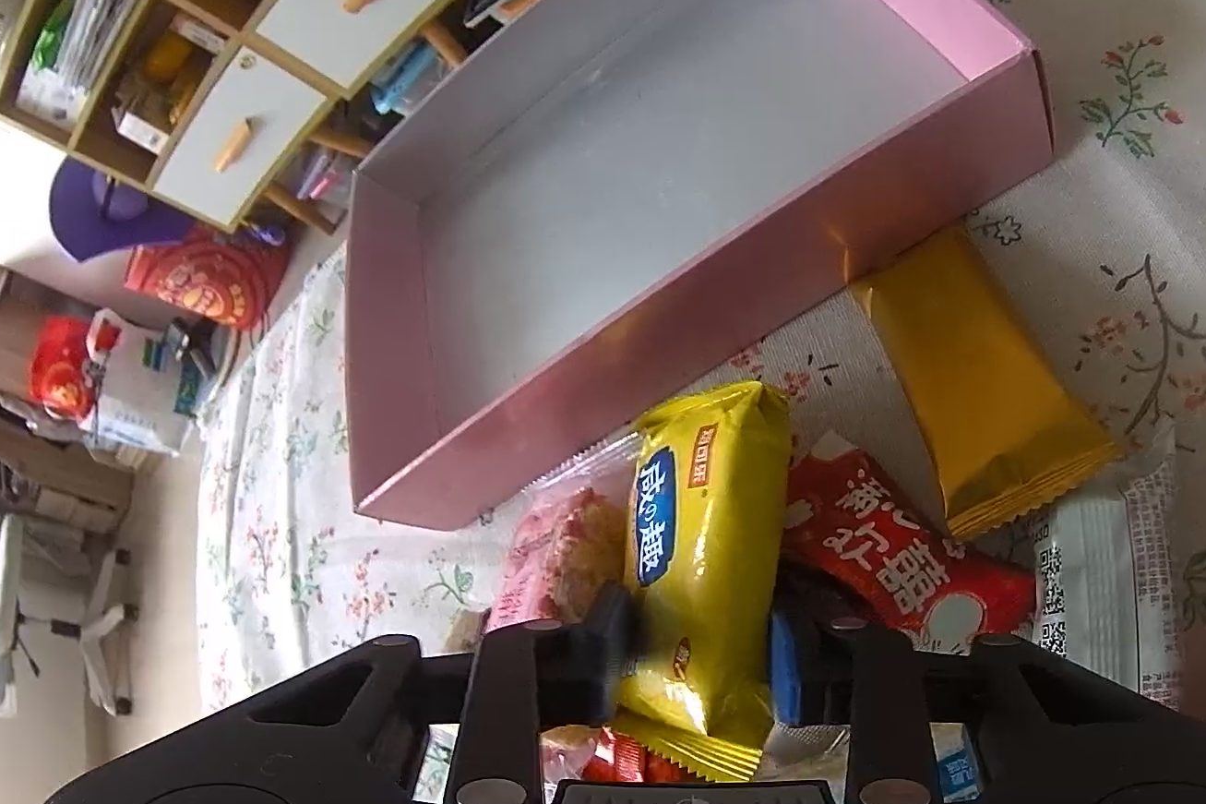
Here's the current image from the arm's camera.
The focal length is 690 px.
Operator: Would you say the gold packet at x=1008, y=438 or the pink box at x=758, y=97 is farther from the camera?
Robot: the pink box
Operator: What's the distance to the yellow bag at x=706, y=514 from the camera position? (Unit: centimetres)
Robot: 12.3 centimetres
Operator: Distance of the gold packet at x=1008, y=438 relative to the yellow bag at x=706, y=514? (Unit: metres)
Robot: 0.066 metres
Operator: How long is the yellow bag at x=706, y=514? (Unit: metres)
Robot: 0.065 metres
